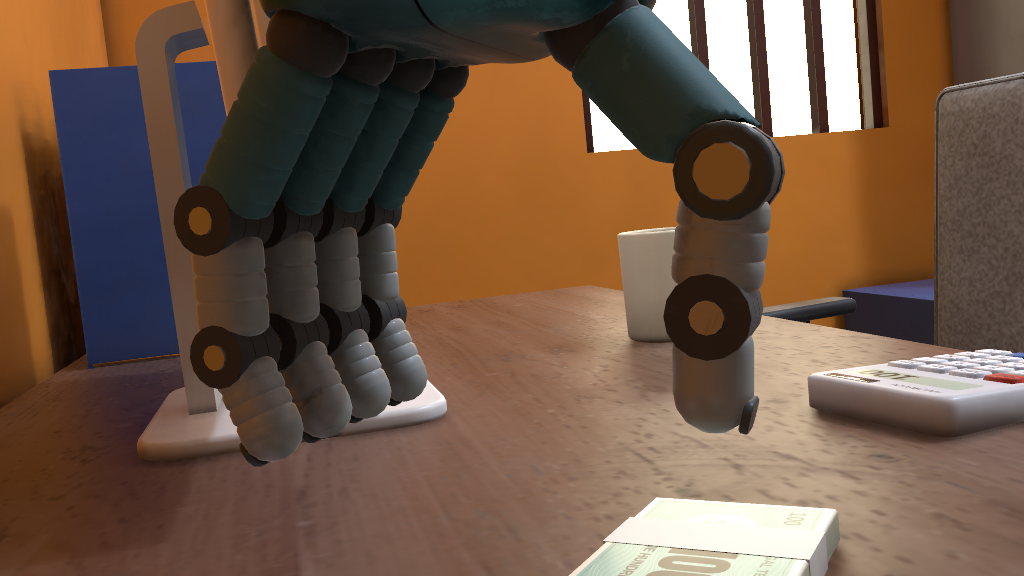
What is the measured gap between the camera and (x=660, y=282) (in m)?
0.81

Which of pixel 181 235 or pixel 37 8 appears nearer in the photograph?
pixel 181 235

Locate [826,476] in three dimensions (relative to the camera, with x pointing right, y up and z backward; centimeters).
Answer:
(13.5, -8.1, -41.3)

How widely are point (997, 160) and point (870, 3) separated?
784mm

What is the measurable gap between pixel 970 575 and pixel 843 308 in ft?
4.01

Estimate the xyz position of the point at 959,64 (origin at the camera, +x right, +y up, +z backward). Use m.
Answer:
(0.944, 0.471, -2.025)

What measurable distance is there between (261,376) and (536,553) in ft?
0.51

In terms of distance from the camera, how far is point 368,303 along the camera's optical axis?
11.82 inches

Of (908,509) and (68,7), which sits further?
(68,7)

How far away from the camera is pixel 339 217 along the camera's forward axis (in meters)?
0.28

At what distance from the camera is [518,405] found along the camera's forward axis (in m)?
0.62

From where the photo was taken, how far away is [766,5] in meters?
2.05

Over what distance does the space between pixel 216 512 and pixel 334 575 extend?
0.393 ft

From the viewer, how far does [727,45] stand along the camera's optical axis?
2.03m

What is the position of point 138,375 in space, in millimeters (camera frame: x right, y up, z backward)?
(-367, -86, -943)

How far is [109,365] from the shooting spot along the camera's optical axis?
1037 millimetres

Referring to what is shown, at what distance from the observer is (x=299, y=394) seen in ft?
0.85

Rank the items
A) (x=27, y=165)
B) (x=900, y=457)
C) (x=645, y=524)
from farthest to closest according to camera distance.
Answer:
(x=27, y=165) → (x=900, y=457) → (x=645, y=524)

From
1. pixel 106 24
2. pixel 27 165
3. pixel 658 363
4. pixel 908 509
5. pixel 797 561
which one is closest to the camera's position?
pixel 797 561

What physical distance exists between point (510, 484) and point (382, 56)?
0.26 metres

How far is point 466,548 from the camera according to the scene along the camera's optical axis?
36.7 cm

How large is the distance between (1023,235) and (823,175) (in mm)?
683

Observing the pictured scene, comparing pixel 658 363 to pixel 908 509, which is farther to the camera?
pixel 658 363
